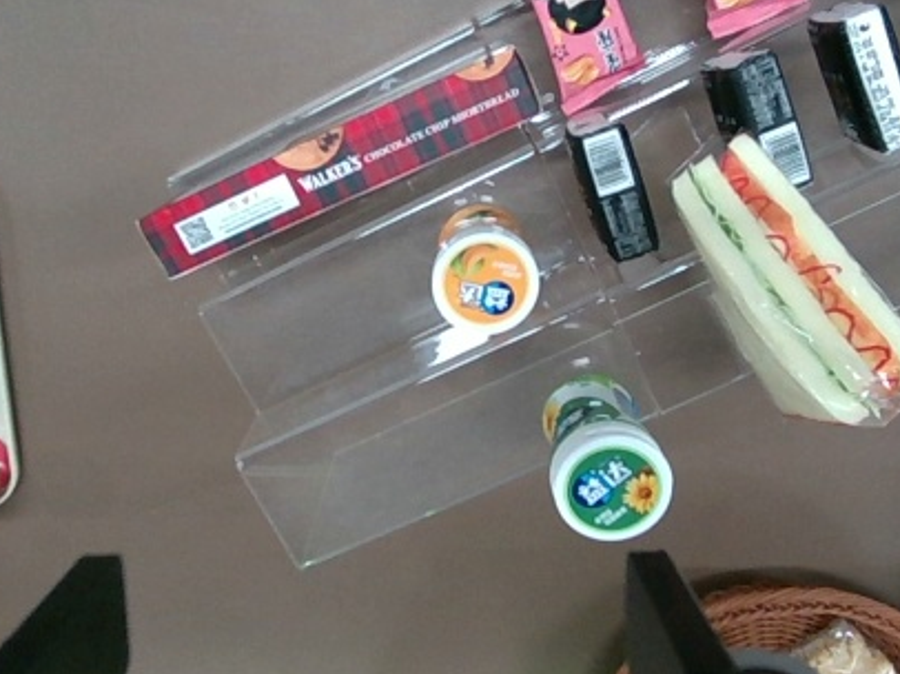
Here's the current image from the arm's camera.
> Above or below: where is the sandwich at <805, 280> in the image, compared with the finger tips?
above
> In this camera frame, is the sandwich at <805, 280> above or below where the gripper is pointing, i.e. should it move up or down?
up
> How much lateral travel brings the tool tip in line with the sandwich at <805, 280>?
right by 17.6 centimeters
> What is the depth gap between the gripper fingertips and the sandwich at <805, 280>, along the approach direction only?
about 23.8 centimeters
